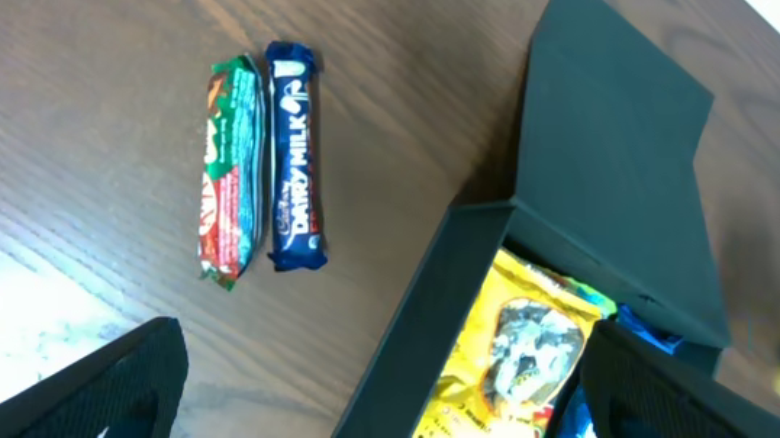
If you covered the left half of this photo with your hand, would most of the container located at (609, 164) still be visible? Yes.
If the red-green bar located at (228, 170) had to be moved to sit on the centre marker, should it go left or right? Right.
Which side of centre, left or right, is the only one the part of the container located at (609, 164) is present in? Right.
